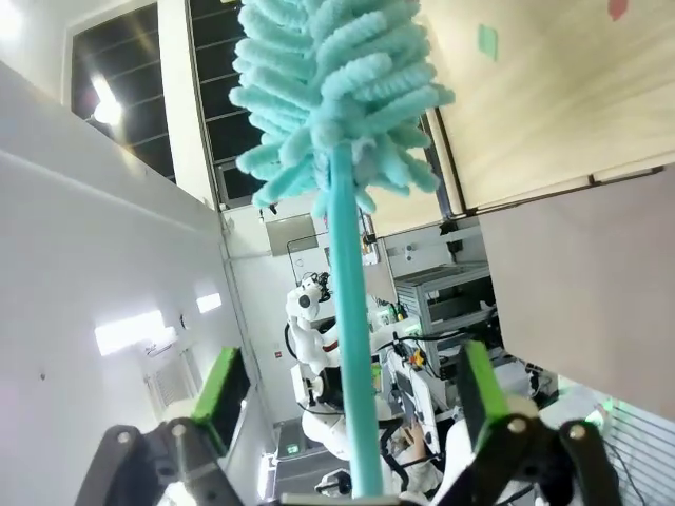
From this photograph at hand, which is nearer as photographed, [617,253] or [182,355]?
[617,253]

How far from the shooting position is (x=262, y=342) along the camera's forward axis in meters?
6.16

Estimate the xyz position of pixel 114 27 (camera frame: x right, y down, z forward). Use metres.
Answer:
(-3.377, -3.523, 4.285)

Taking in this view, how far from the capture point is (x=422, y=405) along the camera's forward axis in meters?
2.38

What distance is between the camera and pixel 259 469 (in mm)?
4495

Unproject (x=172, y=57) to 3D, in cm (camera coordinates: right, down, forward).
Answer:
(-249.6, -307.3, 481.9)

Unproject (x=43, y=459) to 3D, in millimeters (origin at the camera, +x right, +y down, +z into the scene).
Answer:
(-1317, 892, 1164)

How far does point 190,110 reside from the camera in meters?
5.00

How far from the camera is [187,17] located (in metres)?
4.83

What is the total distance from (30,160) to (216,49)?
4596mm

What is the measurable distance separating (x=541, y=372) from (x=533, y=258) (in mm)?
1865

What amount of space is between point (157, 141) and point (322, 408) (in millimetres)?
5326

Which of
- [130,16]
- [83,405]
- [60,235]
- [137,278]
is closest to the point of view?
[83,405]

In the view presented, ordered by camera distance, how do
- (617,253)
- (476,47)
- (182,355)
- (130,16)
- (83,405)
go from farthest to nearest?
(130,16) → (182,355) → (83,405) → (617,253) → (476,47)

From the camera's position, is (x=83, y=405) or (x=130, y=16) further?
(x=130, y=16)

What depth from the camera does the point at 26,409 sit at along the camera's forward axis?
1.18 m

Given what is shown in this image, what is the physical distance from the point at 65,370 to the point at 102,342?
17.63 inches

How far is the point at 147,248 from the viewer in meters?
3.02

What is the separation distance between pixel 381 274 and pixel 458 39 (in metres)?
2.14

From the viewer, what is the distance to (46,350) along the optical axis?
4.788 feet

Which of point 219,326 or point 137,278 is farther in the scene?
point 219,326

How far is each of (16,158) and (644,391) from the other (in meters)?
2.52

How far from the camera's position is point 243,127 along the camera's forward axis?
5.64 meters
